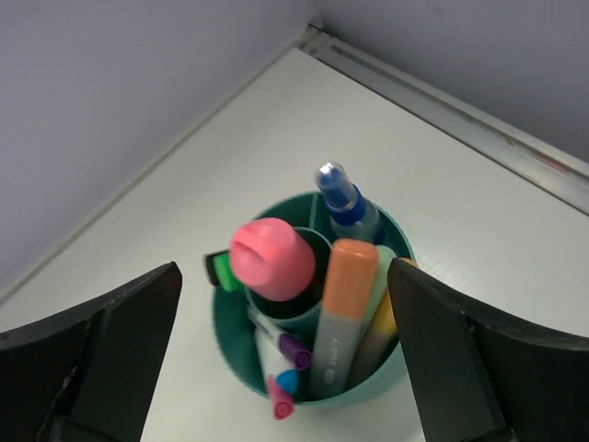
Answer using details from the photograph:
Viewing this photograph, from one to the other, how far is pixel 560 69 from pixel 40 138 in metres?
0.577

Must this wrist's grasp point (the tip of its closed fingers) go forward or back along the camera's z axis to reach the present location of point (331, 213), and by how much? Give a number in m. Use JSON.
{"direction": "forward", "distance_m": 0.076}

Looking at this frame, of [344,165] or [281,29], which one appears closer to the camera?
[344,165]

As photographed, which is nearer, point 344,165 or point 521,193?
point 521,193

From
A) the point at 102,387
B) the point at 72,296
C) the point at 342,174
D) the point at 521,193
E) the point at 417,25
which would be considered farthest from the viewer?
the point at 72,296

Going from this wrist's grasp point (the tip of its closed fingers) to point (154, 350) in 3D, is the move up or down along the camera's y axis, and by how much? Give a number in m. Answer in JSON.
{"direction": "down", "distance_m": 0.024}

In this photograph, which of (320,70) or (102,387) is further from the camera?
(320,70)

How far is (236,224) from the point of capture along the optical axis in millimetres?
422

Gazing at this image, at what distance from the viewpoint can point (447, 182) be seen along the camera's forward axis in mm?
343

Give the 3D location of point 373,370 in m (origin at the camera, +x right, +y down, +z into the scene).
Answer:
(0.046, 0.088, 0.217)

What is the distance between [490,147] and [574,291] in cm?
15.3

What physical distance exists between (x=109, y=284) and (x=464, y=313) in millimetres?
465

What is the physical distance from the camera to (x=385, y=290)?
20.9cm

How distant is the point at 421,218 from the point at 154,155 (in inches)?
16.31

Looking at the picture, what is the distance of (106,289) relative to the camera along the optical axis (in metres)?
0.456

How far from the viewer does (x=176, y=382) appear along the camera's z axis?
0.355 meters

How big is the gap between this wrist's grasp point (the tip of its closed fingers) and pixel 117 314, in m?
0.067

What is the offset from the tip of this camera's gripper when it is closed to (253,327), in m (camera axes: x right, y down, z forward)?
(-0.028, 0.062, 0.136)

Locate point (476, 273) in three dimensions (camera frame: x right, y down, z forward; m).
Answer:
(0.147, 0.041, 0.295)

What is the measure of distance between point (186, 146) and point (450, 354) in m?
0.507

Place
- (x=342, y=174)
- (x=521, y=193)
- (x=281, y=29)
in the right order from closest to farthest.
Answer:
(x=342, y=174) < (x=521, y=193) < (x=281, y=29)

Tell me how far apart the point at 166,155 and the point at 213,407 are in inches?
14.49

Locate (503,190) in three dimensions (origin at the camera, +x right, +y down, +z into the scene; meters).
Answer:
(0.183, -0.029, 0.318)

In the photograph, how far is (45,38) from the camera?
412 millimetres

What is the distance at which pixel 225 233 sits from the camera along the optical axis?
0.422 metres

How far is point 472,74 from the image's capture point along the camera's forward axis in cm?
37.9

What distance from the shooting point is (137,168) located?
56.0cm
